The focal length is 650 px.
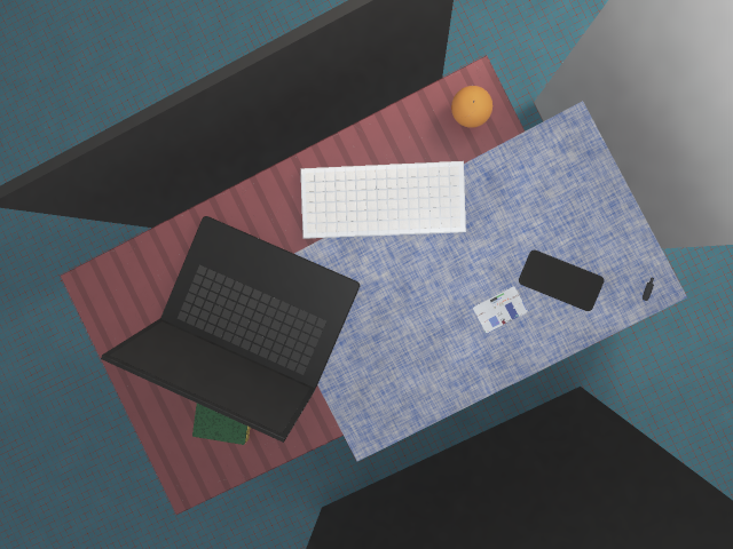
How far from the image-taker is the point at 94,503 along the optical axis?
87.01 inches

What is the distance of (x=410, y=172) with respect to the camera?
1.184 meters

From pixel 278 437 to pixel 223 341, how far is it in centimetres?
27.3

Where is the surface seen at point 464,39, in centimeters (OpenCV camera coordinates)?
(31.6, -75.9, 208.8)

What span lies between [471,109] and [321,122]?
24.58 inches

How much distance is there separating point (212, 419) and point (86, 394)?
120.8 cm

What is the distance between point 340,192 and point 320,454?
3.994 ft

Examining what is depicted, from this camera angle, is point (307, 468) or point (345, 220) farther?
point (307, 468)

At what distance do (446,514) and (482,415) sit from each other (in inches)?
21.81

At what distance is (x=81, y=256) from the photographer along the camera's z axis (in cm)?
219.8

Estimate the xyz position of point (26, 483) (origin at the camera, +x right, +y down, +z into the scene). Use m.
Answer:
(-1.168, 0.719, 2.227)

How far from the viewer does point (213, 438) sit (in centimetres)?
120.7

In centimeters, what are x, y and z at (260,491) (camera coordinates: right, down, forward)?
(-35.4, 72.6, 216.5)

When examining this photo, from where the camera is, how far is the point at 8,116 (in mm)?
2209

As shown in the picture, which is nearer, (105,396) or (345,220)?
(345,220)

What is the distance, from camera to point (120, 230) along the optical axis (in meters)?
2.186

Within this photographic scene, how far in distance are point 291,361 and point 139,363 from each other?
27.7 centimetres

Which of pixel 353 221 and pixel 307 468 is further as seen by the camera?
pixel 307 468

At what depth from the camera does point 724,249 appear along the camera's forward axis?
2.038m

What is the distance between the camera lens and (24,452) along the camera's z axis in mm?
2226

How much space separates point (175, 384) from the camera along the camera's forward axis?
3.415 feet
